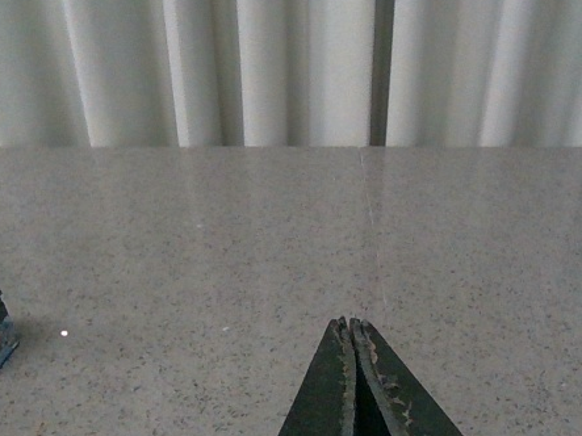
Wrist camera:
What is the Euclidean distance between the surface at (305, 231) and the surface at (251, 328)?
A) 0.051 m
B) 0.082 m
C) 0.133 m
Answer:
C)
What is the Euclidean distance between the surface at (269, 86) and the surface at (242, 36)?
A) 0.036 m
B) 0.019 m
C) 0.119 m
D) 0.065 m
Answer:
D)
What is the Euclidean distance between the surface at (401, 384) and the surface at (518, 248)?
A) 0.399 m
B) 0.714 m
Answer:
A)
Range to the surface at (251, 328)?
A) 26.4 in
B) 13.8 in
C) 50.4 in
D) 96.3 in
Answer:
B)
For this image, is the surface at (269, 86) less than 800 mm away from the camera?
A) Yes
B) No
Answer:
A)
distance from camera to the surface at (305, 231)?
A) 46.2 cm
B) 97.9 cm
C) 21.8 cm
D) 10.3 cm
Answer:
A)
